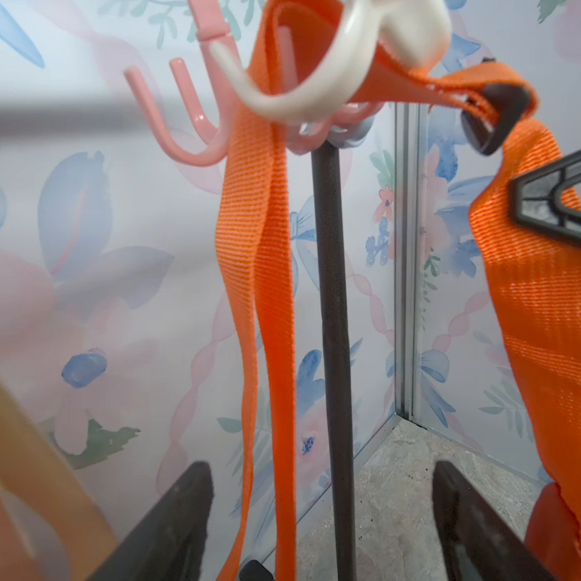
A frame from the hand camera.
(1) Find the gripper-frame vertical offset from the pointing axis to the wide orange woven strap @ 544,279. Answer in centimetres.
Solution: up 2.8 cm
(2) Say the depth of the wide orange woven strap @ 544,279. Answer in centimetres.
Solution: approximately 13.2 cm
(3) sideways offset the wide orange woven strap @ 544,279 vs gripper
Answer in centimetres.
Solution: right 8.4 cm
